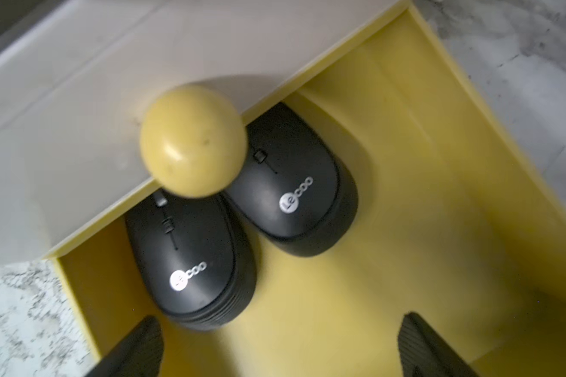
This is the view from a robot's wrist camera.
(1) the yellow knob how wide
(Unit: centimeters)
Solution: 2.7 centimetres
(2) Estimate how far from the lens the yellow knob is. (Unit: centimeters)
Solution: 6.9 centimetres
